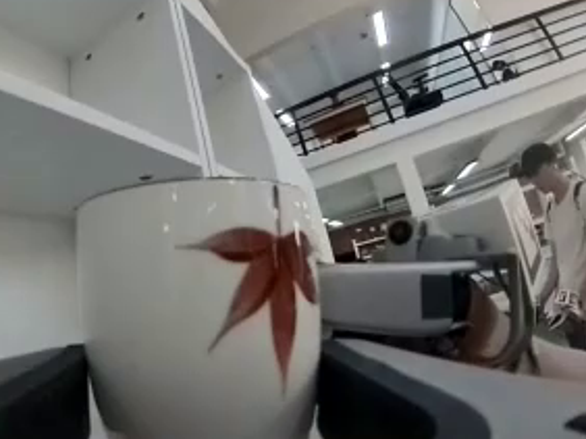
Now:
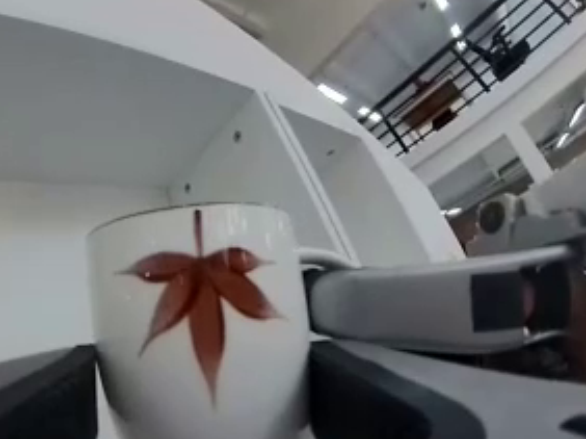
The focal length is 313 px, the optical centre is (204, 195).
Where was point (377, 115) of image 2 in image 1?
[289, 116]
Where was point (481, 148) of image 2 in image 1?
[371, 169]
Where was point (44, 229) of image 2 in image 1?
out of view
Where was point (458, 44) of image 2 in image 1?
[381, 76]
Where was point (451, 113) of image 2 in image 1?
[355, 133]
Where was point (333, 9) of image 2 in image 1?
[282, 9]
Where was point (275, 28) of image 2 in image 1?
[223, 8]
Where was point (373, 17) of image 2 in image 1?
[315, 29]
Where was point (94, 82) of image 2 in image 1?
out of view
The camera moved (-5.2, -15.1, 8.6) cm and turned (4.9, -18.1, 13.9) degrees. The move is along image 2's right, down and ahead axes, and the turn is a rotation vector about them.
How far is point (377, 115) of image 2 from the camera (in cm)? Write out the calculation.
Match in image 1: (289, 116)
Lens distortion: too large to triangulate
Estimated depth ≈ 432.4 cm
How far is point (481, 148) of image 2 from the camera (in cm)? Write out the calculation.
Match in image 1: (371, 169)
Lens distortion: too large to triangulate
Estimated depth ≈ 297.4 cm
